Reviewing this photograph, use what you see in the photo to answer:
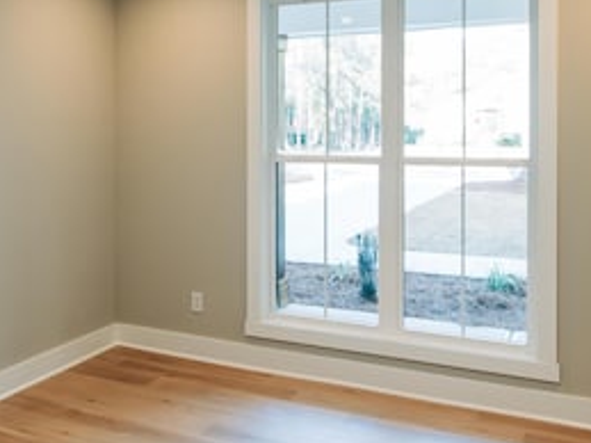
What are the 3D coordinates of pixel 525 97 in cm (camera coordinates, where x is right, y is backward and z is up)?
(118, -368, 66)

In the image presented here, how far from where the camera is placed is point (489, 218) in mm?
3816

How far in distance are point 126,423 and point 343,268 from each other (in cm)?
155

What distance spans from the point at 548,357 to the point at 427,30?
1796 millimetres

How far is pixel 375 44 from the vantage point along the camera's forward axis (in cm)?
394

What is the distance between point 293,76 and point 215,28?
563mm

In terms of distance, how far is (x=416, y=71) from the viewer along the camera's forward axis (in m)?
3.86

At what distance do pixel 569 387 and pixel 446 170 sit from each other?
4.01 ft

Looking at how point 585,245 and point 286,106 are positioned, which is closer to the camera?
point 585,245

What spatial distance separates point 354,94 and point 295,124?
1.35 feet

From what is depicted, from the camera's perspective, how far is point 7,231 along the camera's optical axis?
3620 millimetres

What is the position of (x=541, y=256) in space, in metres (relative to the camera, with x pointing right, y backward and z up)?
(1.21, -3.65, -0.16)

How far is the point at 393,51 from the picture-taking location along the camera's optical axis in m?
3.85

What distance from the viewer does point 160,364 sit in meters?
4.26

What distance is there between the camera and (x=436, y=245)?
3.96m

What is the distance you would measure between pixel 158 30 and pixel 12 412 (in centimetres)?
240

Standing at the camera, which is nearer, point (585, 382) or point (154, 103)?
point (585, 382)

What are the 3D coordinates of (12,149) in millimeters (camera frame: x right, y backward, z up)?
(-1564, -3610, 398)

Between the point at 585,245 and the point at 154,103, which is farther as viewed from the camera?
the point at 154,103

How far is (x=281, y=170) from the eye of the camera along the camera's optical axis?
168 inches

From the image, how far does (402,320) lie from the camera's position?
4.04 metres
